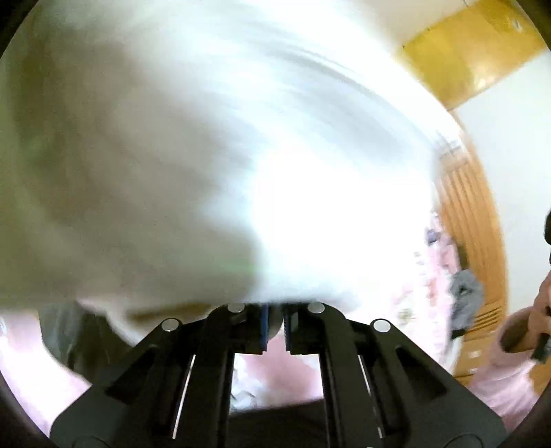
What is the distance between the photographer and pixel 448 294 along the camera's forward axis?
902 millimetres

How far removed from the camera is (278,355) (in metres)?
0.31

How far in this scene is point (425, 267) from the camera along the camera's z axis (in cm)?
83.4

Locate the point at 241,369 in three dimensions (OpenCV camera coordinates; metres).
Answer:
(-0.055, 0.235, 0.264)

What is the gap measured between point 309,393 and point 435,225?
47.05 inches

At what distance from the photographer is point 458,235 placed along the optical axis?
1.04 metres

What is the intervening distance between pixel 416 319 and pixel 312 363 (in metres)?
0.58

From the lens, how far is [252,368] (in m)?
0.27

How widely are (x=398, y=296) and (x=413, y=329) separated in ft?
0.63

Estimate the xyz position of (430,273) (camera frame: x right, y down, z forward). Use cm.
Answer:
(81.3, 29.8, 88.3)

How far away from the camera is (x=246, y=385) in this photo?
0.26 m

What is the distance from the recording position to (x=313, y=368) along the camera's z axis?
12.99 inches

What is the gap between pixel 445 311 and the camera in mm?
872

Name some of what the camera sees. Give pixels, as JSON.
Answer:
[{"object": "white knitted garment", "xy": [214, 145]}, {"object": "wooden headboard", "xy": [472, 220]}]

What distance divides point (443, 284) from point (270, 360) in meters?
1.17
